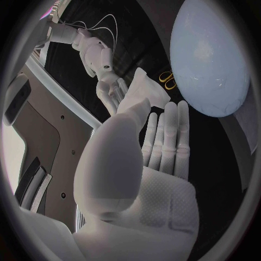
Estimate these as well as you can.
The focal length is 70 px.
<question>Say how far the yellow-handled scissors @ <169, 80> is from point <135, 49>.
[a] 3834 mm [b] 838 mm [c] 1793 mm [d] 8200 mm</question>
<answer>b</answer>
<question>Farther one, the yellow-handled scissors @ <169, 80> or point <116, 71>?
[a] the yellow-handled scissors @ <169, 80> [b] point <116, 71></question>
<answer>b</answer>
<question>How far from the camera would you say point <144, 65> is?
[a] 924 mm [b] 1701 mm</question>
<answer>a</answer>
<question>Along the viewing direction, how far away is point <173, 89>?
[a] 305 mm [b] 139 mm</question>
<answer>a</answer>
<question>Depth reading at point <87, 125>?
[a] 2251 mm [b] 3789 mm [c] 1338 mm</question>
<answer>c</answer>
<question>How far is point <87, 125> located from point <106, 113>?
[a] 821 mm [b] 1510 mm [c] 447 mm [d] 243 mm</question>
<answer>c</answer>
